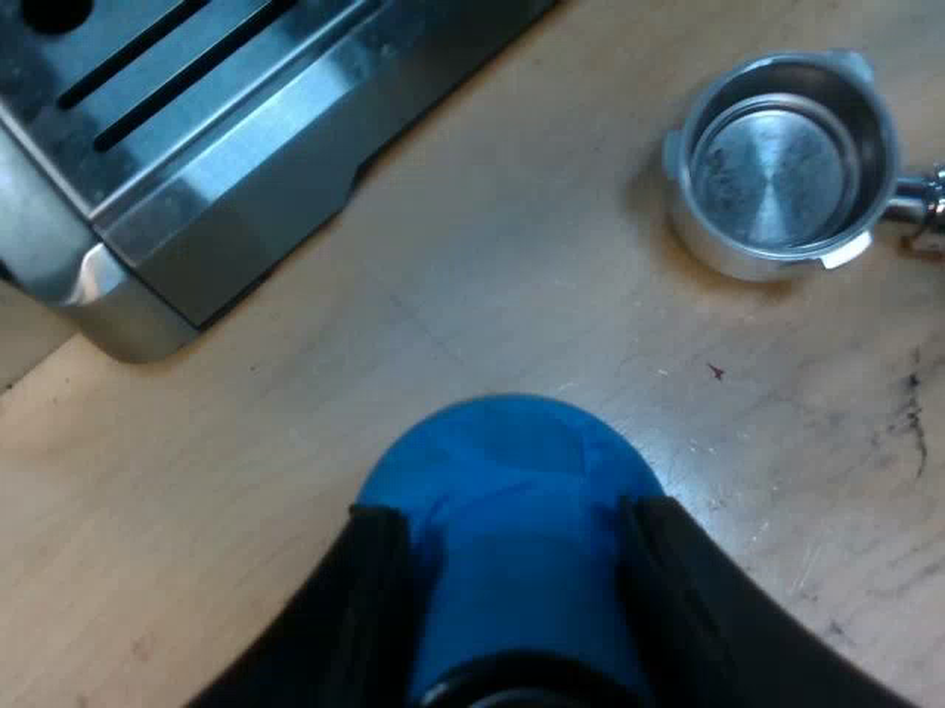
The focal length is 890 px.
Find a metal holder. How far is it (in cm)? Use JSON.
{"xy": [783, 161], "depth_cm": 27.0}
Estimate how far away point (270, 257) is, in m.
0.26
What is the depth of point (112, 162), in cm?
22.9
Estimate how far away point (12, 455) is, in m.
0.27
